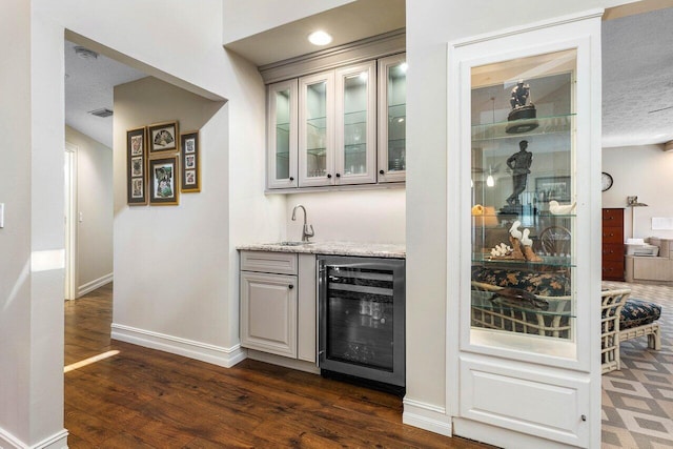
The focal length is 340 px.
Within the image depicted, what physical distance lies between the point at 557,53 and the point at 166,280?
10.5ft

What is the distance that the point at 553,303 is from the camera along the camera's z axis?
1767mm

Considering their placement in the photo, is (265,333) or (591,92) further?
(265,333)

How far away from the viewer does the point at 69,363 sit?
8.98 feet

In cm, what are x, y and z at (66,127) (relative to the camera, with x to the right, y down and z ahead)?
(-371, -133, 473)

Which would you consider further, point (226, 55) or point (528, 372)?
point (226, 55)

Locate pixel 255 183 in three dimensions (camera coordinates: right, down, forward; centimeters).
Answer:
(-71, -36, 301)

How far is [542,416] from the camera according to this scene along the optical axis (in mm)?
1666

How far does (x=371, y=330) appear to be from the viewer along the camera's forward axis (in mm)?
2328

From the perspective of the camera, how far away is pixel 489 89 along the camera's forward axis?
1882mm

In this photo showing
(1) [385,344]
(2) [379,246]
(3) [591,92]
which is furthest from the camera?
(2) [379,246]

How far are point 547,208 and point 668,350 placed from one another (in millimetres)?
2587

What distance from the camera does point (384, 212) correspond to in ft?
9.48

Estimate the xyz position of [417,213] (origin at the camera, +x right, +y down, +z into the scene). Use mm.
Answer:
(460, -59, 1940)

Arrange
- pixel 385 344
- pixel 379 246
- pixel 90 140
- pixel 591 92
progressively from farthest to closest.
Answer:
pixel 90 140
pixel 379 246
pixel 385 344
pixel 591 92

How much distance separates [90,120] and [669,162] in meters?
9.84

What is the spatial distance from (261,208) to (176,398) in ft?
5.15

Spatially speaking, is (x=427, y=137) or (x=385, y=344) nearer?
(x=427, y=137)

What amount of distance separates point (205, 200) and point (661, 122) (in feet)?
21.7

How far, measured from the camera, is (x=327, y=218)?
314cm

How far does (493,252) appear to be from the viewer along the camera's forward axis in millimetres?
1885

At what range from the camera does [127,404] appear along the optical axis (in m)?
2.15

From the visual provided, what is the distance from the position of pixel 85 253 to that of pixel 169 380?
3.80 m
